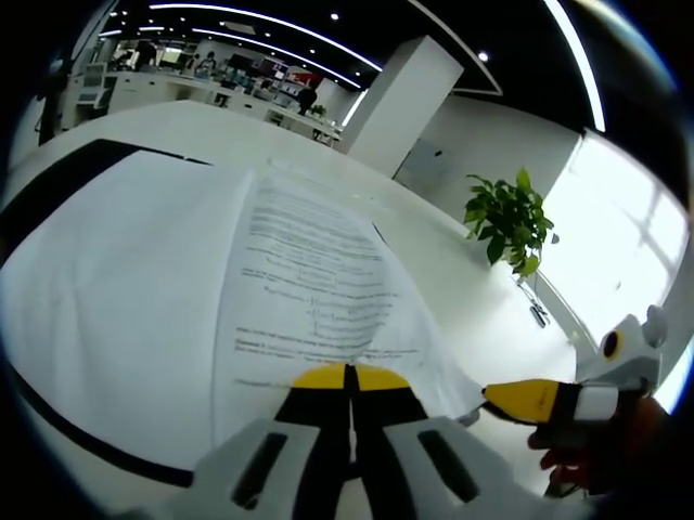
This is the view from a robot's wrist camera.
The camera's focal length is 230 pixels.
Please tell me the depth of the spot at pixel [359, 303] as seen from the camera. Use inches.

6.6

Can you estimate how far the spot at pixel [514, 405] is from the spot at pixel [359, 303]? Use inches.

5.3

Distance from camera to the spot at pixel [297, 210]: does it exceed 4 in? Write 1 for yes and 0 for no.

1

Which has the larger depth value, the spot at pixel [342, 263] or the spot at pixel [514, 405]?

spot at pixel [342, 263]

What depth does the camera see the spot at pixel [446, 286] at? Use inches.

12.9

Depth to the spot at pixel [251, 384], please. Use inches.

3.3

